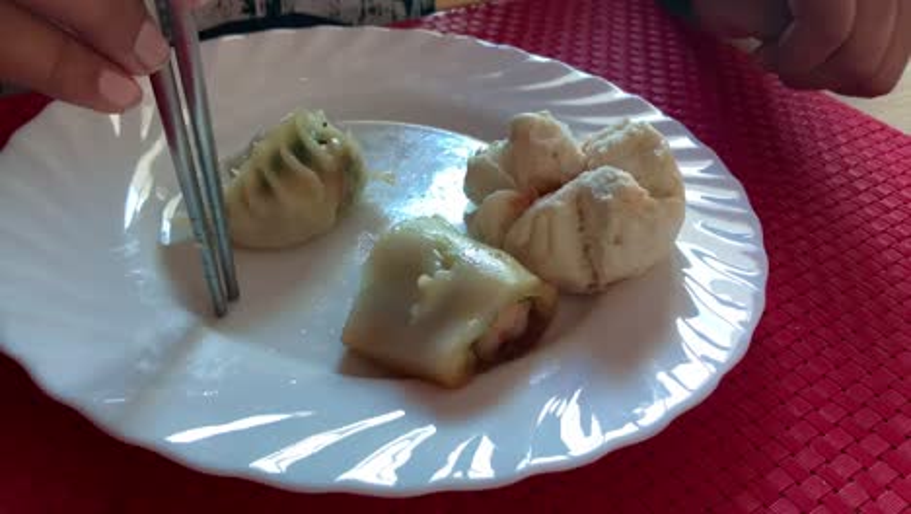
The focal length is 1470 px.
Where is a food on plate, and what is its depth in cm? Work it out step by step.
Position in the image: (592, 213)
Opposite edges: (487, 244), (682, 180)
Size in pixels = √((682 - 487)² + (244 - 180)²) = 205 px
Actual size ≈ 6.4 cm
Distance from the camera = focal length × actual size / size in pixels = 1470 × 6.4 / 205 = 45.9 cm
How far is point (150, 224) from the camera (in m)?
0.486
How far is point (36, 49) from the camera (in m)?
0.446
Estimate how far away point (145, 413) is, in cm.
39.2
